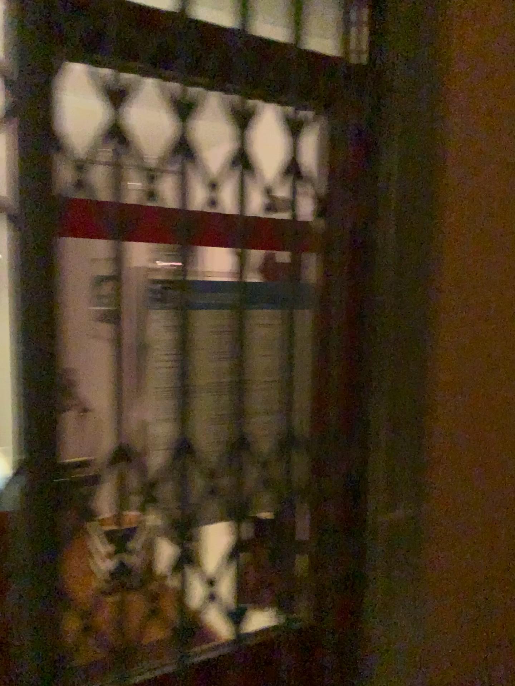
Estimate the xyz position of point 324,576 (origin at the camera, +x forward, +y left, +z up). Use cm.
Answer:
(144, -17, -61)

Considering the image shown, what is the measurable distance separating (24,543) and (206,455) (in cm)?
41

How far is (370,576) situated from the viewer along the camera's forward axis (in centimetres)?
149

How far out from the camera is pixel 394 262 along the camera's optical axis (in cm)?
143

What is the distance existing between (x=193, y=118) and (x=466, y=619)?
1746 mm

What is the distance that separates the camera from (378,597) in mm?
1493

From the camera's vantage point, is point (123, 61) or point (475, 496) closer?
point (123, 61)

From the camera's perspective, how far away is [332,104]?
1.38 meters

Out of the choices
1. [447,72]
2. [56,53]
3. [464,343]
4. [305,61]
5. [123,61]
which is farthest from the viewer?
[464,343]

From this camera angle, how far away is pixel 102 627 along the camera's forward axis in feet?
3.66

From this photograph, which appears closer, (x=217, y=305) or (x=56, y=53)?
(x=56, y=53)

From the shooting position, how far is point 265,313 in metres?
1.42

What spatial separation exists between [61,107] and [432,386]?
1038mm

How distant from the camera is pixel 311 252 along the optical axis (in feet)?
4.48

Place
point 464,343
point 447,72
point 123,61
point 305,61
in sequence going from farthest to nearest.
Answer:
point 464,343 → point 447,72 → point 305,61 → point 123,61

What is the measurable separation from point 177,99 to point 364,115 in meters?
0.66

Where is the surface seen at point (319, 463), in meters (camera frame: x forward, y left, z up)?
(1.42, -0.16, -0.32)

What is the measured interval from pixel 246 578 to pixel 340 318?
2.16 ft

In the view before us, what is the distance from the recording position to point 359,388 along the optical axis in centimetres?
148

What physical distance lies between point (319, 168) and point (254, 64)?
271mm

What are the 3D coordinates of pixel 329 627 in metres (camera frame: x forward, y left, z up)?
(1.53, -0.20, -0.78)

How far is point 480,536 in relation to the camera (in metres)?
1.61

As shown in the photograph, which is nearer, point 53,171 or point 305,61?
point 53,171
